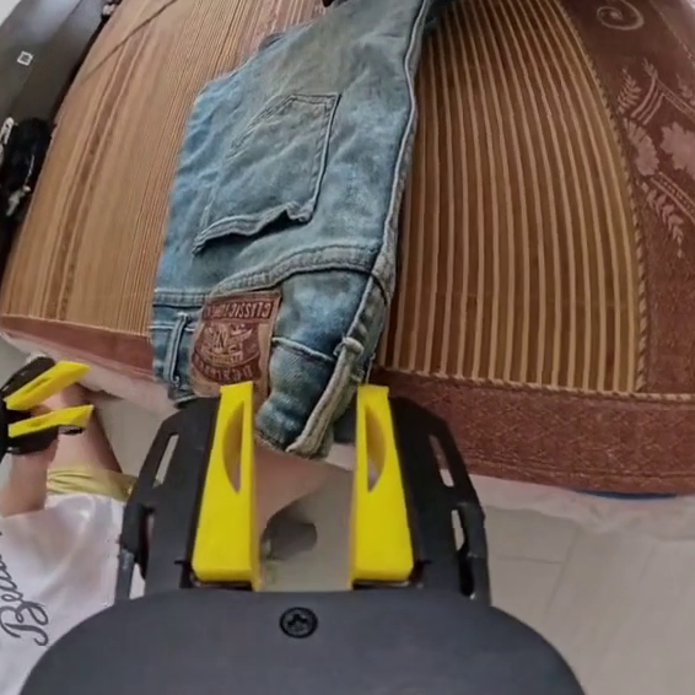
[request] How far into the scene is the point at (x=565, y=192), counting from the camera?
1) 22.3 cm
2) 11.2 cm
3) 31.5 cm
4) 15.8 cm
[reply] 3)
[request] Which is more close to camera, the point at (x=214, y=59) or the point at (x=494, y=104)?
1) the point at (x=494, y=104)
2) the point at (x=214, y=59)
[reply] 1)
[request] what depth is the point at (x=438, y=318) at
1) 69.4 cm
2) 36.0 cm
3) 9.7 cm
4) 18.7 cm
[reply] 2)
